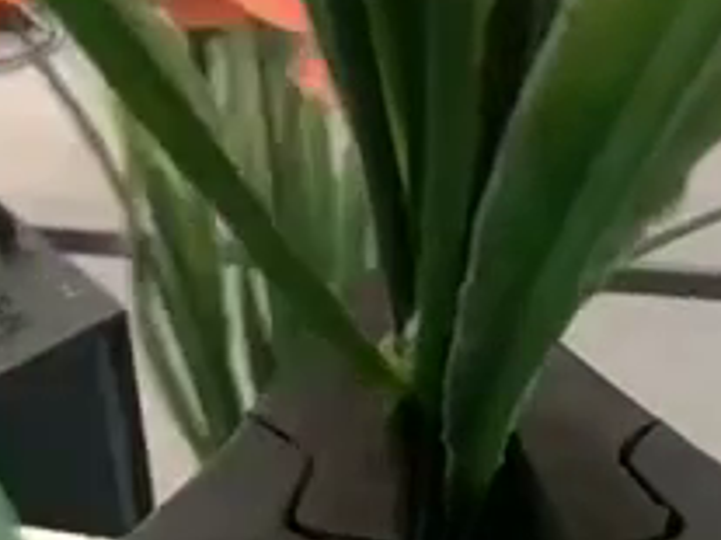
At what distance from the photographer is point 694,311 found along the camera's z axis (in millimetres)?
2005

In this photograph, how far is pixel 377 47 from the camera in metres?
0.078

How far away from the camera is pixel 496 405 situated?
0.258 ft

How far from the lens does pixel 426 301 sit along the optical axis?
8.5 cm

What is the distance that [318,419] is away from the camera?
7.4 cm

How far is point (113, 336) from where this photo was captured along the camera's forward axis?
3.210ft

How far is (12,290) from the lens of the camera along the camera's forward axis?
39.42 inches

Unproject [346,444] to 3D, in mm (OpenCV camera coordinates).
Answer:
(-1, 11, 71)

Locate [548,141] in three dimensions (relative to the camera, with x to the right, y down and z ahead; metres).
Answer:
(0.012, -0.008, 0.072)

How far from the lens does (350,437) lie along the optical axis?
2.85 inches

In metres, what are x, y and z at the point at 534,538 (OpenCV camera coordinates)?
(0.010, 0.016, 0.070)

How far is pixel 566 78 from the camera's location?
0.232ft
